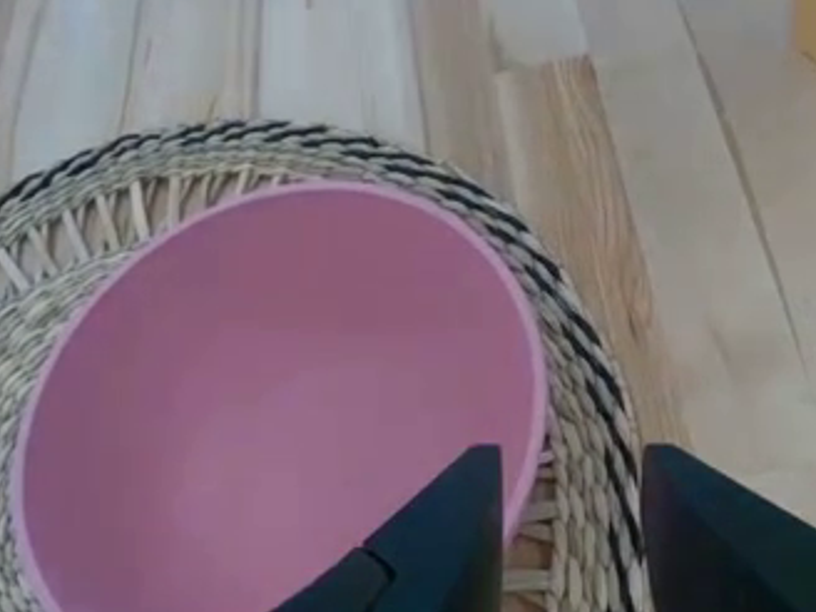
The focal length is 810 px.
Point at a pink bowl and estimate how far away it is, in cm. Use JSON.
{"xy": [302, 352], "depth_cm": 28.2}
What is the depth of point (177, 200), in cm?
35.4
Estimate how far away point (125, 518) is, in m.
0.25
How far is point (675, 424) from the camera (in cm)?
27.3
